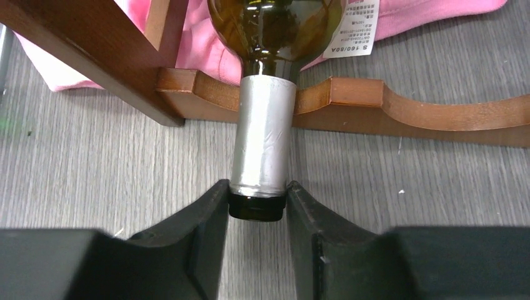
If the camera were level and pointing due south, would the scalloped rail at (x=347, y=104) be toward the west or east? West
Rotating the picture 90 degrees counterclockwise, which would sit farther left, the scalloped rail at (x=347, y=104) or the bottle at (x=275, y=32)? The bottle
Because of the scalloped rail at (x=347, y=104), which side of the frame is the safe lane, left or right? Left
